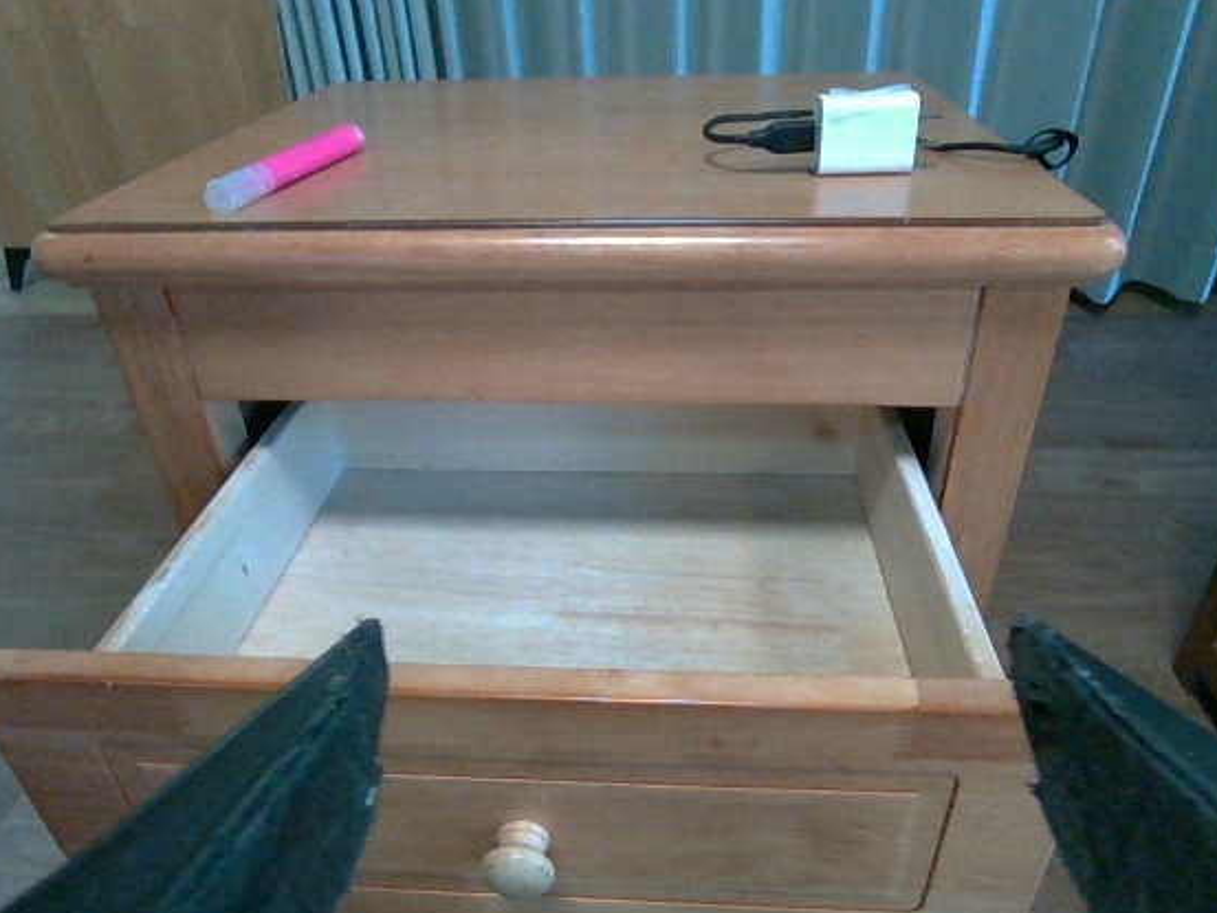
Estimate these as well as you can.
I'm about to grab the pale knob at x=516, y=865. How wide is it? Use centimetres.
2.2 cm.
